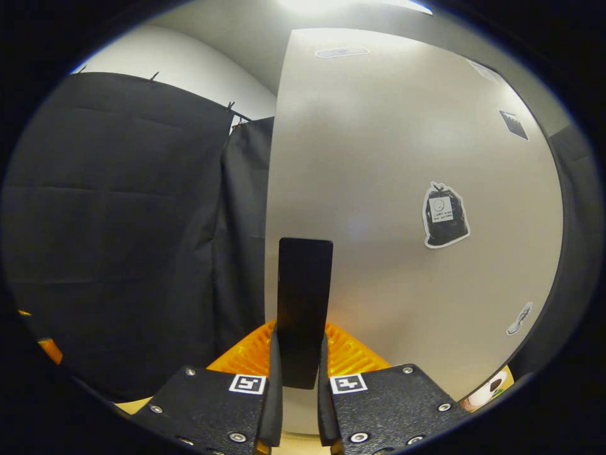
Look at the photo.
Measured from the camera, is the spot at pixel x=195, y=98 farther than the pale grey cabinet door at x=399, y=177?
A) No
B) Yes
B
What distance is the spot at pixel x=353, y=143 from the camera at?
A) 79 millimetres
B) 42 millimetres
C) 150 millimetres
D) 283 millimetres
C
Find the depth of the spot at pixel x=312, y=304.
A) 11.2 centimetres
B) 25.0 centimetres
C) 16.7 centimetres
A
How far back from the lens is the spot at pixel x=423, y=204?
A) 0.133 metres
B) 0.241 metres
A
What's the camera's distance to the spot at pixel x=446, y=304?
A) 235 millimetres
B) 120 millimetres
B
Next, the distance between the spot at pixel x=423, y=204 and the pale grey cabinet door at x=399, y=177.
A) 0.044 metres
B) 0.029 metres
B
